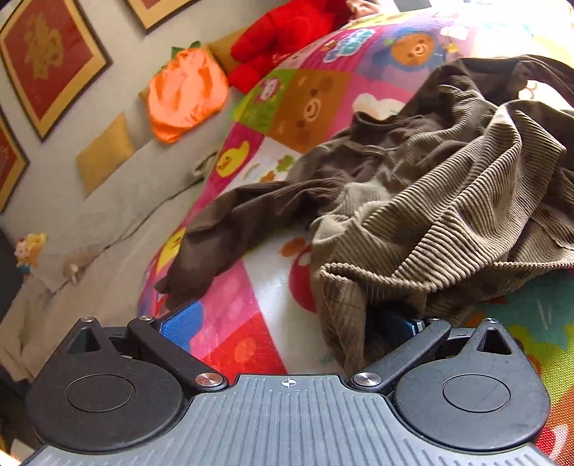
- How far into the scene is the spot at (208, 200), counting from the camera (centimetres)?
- 67.9 cm or so.
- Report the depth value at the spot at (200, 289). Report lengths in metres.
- Looks like 0.294 m.
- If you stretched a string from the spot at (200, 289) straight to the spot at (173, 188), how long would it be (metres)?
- Roughly 0.857 m in a straight line.
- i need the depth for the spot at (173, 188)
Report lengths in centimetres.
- 102.0 cm, roughly.
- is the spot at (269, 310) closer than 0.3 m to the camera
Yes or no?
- Yes.
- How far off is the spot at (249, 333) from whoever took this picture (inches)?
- It's 8.5 in away.
